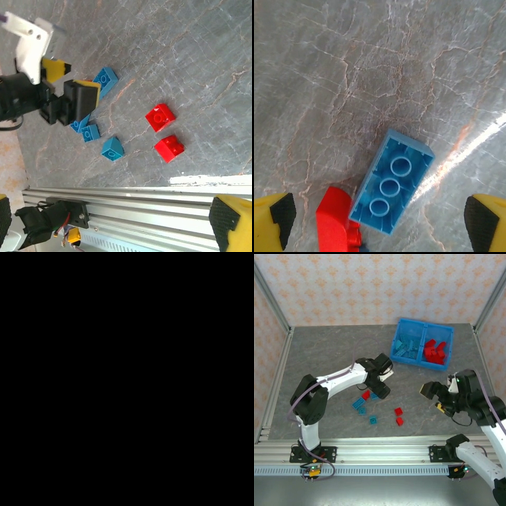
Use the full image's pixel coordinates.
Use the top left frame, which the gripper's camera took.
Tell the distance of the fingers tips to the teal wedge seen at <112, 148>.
The gap is 291 mm.
